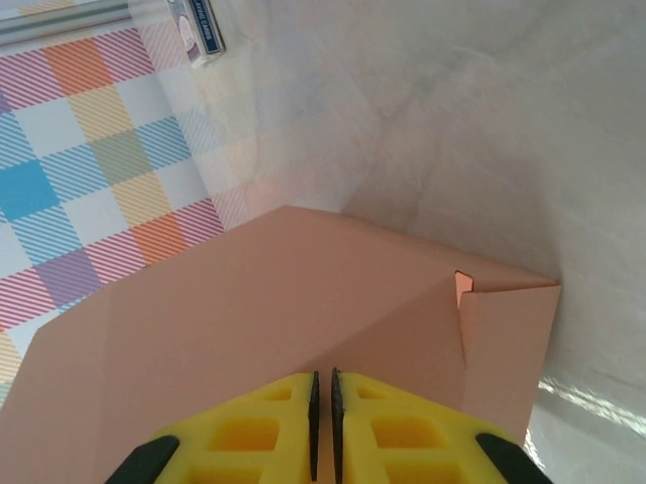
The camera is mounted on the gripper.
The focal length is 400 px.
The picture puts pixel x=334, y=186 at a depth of 0.245 meters.
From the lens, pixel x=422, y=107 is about 0.148 meters away.
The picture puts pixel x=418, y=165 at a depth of 0.165 meters.
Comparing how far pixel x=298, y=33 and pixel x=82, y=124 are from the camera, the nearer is pixel x=298, y=33.
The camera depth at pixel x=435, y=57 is 0.132 meters.
